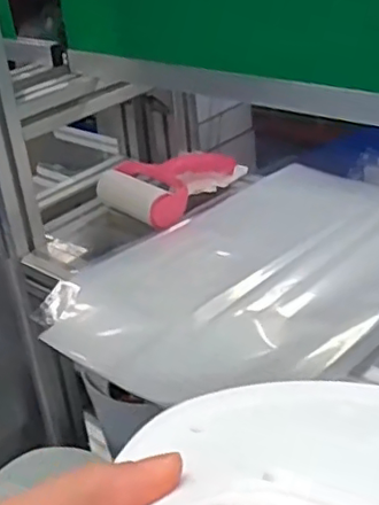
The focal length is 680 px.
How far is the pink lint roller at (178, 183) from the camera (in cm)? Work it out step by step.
Endpoints: (96, 190), (246, 171)
Physical size: about 17.5 cm
Apparent size = sqrt((246 - 96)^2 + (190 - 171)^2) = 151 px
Depth = focal length * physical size / apparent size = 680 * 17.5 / 151 = 78.8 cm
